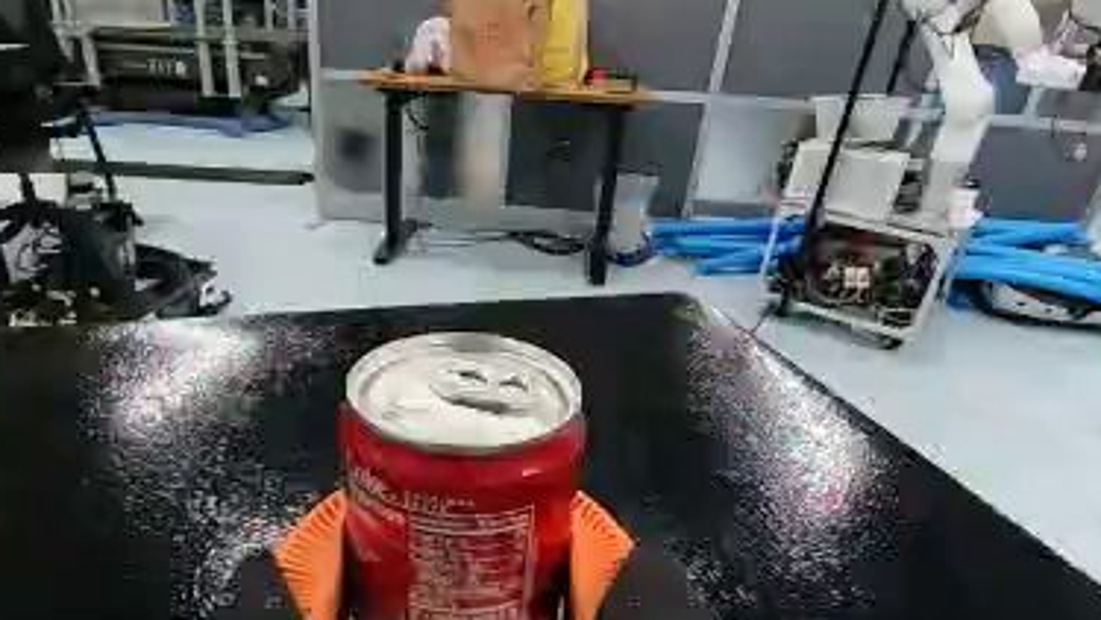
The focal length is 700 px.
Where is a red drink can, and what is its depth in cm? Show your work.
Location: (465, 521)
Endpoints: (347, 545), (568, 545)
Apparent size = 568 - 347 = 221 px
Actual size ≈ 5.0 cm
Depth = focal length × actual size / apparent size = 700 × 5.0 / 221 = 15.8 cm
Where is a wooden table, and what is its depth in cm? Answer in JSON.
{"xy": [576, 92], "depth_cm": 237.2}
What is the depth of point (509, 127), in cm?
309.1
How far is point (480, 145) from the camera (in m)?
3.157
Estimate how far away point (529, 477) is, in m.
0.144
